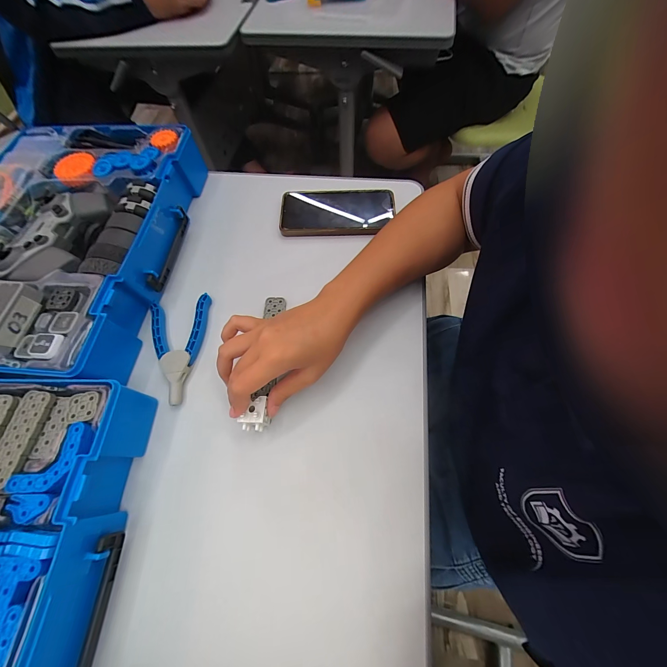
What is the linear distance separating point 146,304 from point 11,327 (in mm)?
114

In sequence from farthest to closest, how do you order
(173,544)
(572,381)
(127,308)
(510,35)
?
1. (510,35)
2. (127,308)
3. (173,544)
4. (572,381)

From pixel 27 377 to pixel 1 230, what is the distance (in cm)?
22.2

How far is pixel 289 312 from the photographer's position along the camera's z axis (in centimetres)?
28.2

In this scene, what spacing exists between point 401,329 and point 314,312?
0.111 meters

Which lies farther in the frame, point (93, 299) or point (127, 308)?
point (127, 308)

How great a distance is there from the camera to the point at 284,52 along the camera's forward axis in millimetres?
668

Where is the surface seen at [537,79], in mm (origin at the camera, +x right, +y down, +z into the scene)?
(552, -685, 771)

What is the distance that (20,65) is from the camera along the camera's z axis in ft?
2.599

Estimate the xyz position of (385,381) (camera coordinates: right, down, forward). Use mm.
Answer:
(57, 52, 313)

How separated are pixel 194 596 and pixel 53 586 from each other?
10.4 centimetres

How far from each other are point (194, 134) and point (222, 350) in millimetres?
1005

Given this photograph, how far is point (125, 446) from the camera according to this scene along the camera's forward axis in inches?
10.36

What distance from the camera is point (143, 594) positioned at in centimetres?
24.5

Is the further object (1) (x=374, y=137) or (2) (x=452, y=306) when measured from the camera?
(2) (x=452, y=306)

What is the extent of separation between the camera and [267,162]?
137.4cm

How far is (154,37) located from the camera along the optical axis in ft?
2.059

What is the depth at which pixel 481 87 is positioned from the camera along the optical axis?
2.419 ft

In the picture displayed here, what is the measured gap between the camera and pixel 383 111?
795mm

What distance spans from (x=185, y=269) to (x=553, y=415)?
0.428 m

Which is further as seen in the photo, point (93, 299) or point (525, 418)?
point (93, 299)

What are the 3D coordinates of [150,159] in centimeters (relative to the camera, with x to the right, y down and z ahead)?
(-23.7, -22.5, 36.9)

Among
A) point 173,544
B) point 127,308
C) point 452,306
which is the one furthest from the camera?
point 452,306
